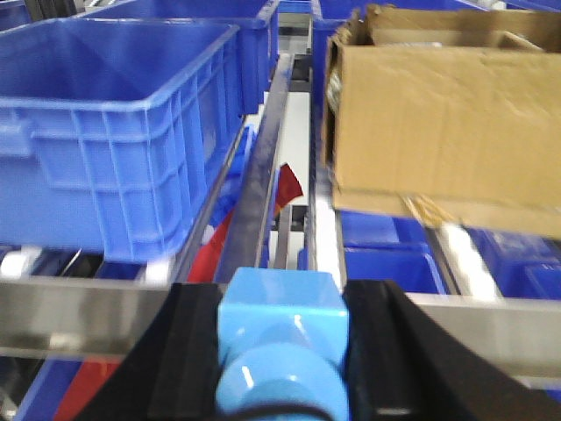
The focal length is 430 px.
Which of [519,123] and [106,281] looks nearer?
[106,281]

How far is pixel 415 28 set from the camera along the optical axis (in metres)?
0.684

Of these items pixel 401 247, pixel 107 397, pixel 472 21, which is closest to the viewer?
pixel 107 397

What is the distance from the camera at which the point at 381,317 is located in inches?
3.96

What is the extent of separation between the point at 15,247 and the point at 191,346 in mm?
448

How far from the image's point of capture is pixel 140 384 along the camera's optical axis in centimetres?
7.8

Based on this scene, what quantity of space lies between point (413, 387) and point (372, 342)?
1.3 centimetres

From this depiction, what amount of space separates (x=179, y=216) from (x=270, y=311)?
0.378m

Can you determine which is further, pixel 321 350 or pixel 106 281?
pixel 106 281

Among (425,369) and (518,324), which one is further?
(518,324)

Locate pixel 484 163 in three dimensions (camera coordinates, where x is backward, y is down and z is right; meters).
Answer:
(-0.464, -0.036, 0.214)

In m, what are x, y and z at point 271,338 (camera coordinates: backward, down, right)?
(-0.093, 0.030, -0.002)

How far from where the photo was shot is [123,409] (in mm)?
71

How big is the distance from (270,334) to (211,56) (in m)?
0.493

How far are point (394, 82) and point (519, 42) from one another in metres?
0.265

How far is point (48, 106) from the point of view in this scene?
35.6 centimetres

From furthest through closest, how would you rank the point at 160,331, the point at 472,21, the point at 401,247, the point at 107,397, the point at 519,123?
the point at 401,247
the point at 472,21
the point at 519,123
the point at 160,331
the point at 107,397

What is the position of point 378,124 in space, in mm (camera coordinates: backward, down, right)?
(-463, -77, 104)

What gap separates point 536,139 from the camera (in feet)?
1.439

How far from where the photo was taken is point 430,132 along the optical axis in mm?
459

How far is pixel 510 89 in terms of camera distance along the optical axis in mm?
423

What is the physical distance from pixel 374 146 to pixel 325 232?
10.8 cm

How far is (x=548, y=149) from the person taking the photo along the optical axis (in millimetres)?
441
